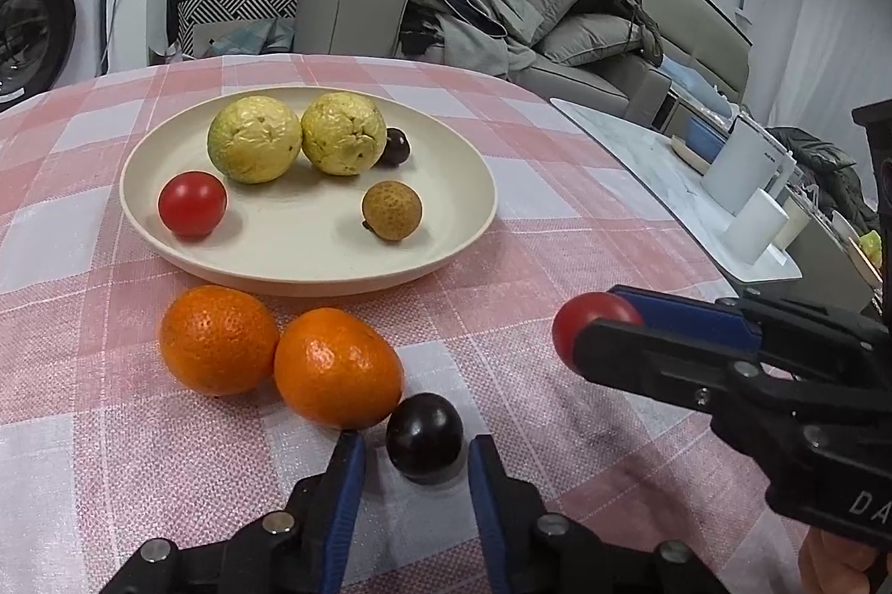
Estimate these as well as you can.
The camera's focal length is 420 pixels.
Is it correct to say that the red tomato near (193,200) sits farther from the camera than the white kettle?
No.

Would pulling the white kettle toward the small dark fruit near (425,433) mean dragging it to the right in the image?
No.

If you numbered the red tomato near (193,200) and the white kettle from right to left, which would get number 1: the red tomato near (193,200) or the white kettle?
The white kettle.

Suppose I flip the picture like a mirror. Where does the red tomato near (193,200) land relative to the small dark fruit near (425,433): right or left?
Right.

